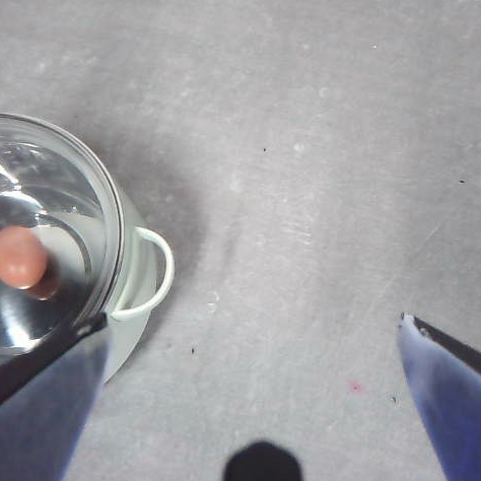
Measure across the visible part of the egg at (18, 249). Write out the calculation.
Real size: about 5.3 cm
Edges: (18, 226), (18, 287)
Size in the image = 287 - 226 = 61 px
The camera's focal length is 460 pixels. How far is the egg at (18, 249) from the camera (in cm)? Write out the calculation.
Distance from the camera = focal length * real size / size in the image = 460 * 5.3 / 61 = 40.0 cm
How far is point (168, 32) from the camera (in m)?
0.577
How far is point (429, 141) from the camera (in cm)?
52.6
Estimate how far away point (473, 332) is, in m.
0.449
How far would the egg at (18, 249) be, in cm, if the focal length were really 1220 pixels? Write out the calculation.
Distance from the camera = focal length * real size / size in the image = 1220 * 5.3 / 61 = 106.0 cm
